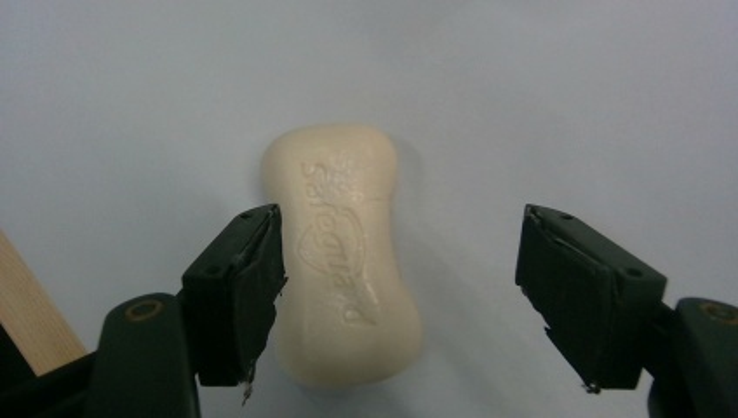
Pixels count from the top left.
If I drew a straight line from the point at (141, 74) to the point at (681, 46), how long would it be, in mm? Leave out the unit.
248
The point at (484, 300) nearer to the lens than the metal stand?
not in this picture
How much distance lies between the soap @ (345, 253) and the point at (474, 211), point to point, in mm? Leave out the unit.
65
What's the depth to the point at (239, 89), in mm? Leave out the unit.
167
